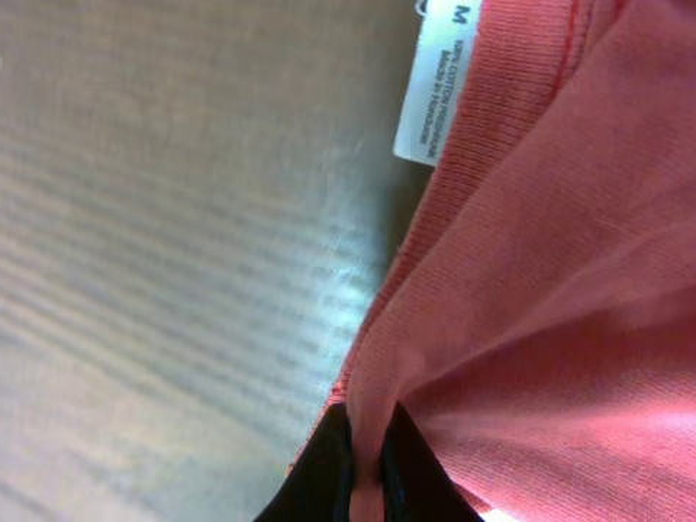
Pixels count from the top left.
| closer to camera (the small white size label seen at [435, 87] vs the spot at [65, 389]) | The small white size label seen at [435, 87] |
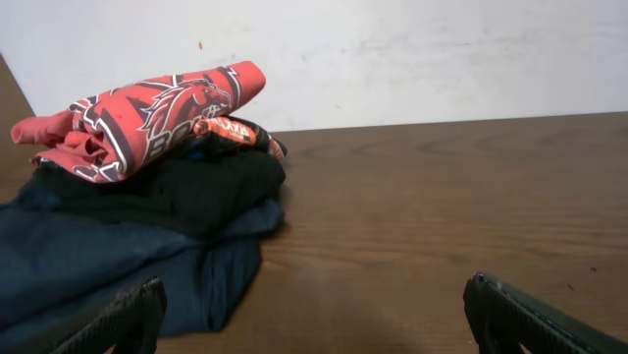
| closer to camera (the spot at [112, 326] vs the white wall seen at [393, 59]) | The spot at [112, 326] |
